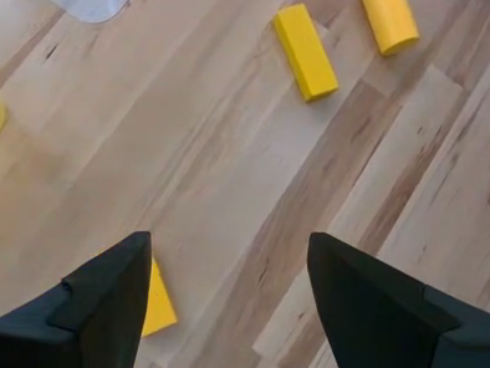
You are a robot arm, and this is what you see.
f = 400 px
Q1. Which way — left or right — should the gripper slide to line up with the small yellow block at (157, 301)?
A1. left

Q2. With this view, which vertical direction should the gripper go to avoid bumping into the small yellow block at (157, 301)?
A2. up

